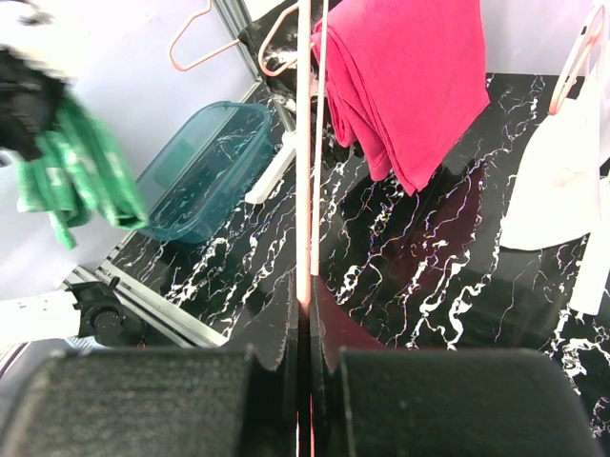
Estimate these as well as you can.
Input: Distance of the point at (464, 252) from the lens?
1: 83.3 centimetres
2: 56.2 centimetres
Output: 2: 56.2 centimetres
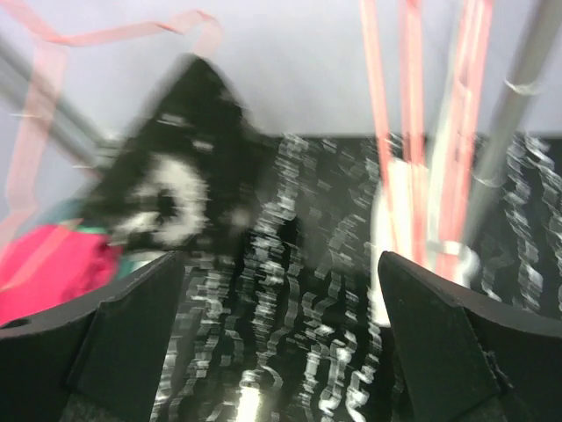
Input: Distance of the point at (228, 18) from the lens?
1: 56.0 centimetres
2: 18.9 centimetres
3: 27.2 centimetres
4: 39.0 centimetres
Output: 1: 56.0 centimetres
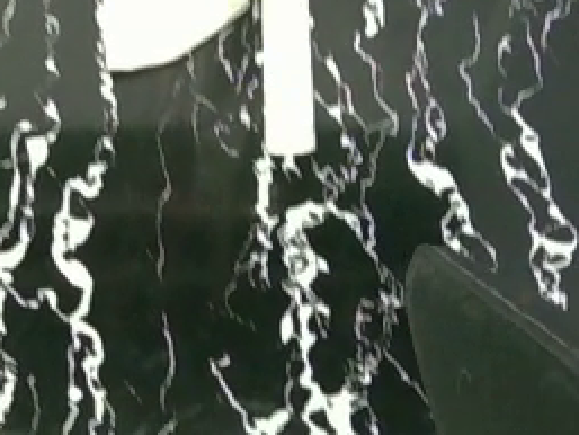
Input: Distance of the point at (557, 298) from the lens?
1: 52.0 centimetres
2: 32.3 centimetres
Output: 1: 52.0 centimetres
